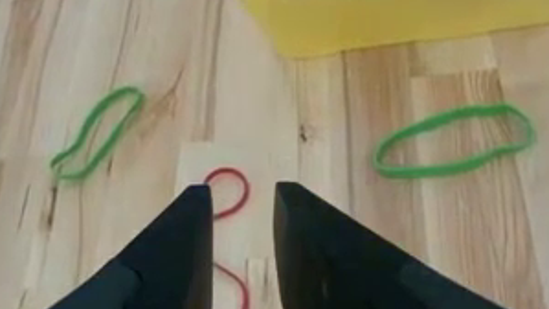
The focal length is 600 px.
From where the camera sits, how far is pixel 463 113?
12.59 inches

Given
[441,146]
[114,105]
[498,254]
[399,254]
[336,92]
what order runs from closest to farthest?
[399,254]
[498,254]
[441,146]
[336,92]
[114,105]

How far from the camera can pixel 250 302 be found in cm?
30.0

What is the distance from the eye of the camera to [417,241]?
29.5 centimetres

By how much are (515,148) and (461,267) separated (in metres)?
0.065

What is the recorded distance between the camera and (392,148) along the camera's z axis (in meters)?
0.320

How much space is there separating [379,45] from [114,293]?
0.299 meters

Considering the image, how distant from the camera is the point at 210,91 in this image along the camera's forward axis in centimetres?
36.4

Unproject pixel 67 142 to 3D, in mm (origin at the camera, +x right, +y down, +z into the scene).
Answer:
(-134, -7, 372)

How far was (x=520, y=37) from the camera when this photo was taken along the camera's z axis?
33.2 centimetres

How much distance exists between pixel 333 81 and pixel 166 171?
109 millimetres

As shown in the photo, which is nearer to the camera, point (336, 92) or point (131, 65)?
point (336, 92)

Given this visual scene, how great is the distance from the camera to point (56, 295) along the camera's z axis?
0.324 m

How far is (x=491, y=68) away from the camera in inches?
12.88

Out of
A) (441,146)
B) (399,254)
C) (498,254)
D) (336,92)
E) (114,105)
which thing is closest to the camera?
(399,254)

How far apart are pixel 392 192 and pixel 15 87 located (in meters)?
0.271

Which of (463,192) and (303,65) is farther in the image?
(303,65)

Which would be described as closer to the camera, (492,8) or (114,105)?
(492,8)

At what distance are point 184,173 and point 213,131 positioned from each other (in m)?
0.031

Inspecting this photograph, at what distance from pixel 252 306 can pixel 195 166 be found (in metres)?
0.087

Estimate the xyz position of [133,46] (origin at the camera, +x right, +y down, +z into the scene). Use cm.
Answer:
(-9.7, -7.4, 39.7)

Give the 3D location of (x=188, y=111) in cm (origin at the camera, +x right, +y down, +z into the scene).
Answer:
(-5.3, -2.7, 36.1)

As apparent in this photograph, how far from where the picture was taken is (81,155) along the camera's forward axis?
0.365 m
